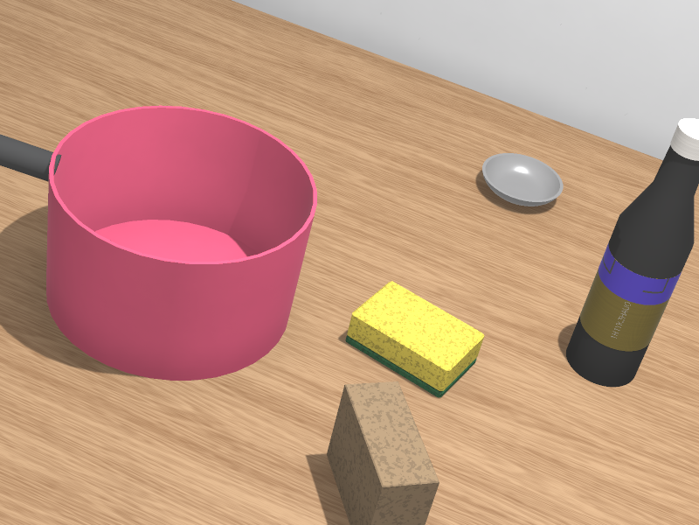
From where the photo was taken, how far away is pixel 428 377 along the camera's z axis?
3.281 feet

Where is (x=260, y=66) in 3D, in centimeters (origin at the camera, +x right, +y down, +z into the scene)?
(-9.2, -20.3, 134.5)

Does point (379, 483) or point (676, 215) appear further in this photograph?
point (676, 215)

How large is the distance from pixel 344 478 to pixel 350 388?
6.4 centimetres

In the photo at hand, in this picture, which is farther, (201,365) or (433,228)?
(433,228)

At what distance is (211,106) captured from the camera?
4.162 feet

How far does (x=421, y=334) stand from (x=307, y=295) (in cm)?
11.3

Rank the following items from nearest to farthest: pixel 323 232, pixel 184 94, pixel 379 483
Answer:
pixel 379 483 < pixel 323 232 < pixel 184 94

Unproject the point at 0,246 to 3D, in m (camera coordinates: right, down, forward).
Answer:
(-0.282, -0.013, 1.047)

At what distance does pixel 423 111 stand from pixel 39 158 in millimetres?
494

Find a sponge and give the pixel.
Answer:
[414, 339]

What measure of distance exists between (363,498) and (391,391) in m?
0.078

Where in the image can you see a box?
[380,458]

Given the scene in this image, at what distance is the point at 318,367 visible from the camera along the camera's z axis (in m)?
1.007

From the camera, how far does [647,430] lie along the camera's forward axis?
102.1cm

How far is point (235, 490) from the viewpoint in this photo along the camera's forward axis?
35.20 inches

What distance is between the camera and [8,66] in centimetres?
125.6

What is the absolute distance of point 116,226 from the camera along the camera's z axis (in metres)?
1.089

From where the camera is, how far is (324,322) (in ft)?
3.443
